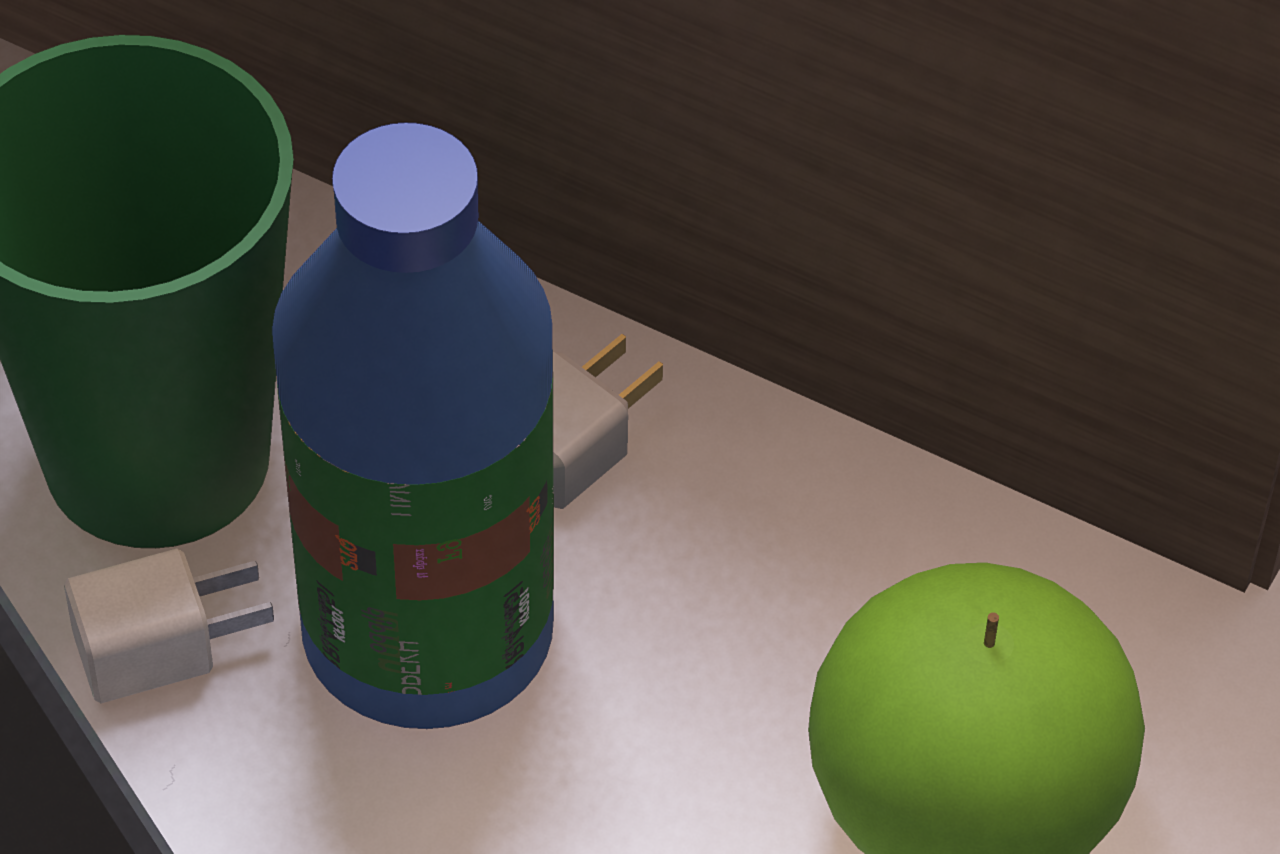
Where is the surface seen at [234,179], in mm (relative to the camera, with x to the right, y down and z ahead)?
(-96, -59, 911)

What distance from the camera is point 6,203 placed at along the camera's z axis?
2.966 feet

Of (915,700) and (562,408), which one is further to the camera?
(562,408)

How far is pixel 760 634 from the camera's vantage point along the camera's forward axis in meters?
0.929

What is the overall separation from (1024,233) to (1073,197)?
21mm

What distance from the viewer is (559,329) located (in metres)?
0.985

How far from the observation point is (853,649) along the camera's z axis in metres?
0.857

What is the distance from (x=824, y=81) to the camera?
2.887 feet

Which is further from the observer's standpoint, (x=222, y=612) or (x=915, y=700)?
(x=222, y=612)

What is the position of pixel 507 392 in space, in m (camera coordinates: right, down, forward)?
(-0.028, -0.007, 0.825)

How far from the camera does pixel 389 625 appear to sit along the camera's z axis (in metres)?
0.878

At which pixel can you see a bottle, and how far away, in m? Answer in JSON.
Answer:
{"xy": [418, 441], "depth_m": 0.821}

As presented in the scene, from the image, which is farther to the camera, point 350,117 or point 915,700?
point 350,117

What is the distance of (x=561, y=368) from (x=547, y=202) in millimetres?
47

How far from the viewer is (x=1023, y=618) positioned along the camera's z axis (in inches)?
33.46

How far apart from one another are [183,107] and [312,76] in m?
0.082

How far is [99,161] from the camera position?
0.917 m
